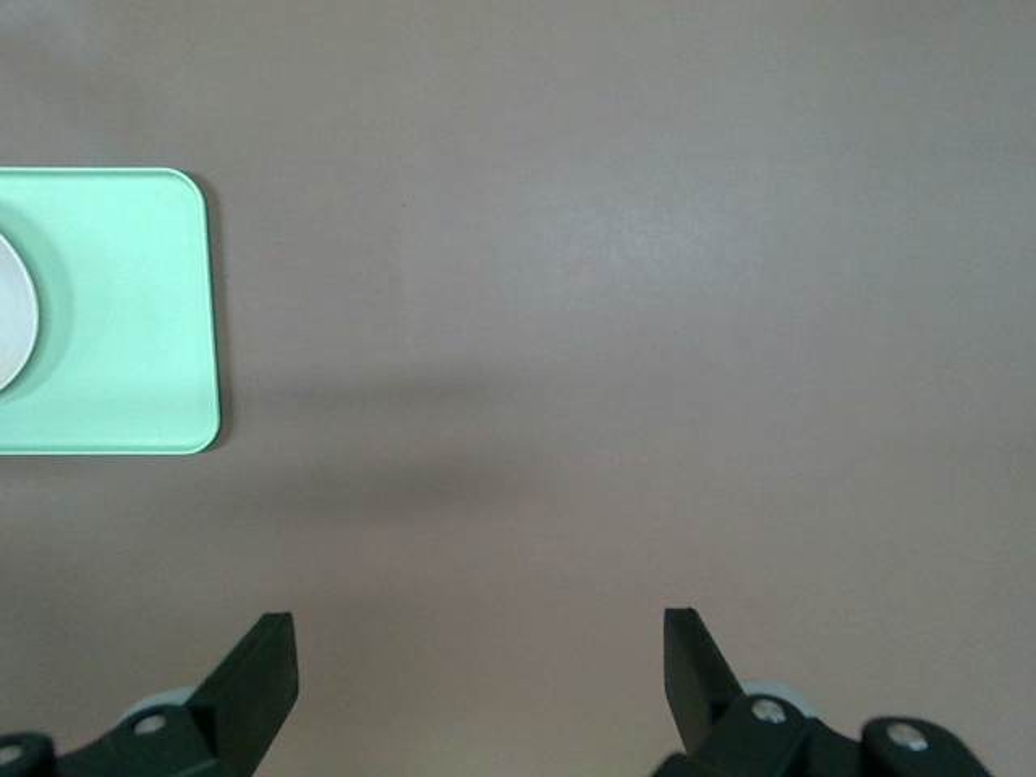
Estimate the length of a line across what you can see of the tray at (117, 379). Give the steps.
Actual size: about 26.6 cm
Opposite edges: (110, 169), (110, 452)
Size in pixels = 452 - 169 = 283 px
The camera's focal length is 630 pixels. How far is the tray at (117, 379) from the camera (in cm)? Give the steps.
Depth = focal length * actual size / size in pixels = 630 * 26.6 / 283 = 59.2 cm
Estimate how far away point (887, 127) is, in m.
0.560
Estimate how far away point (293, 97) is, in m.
0.560
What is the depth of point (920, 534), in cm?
61.6
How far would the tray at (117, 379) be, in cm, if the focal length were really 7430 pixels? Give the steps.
Depth = focal length * actual size / size in pixels = 7430 * 26.6 / 283 = 698.4 cm
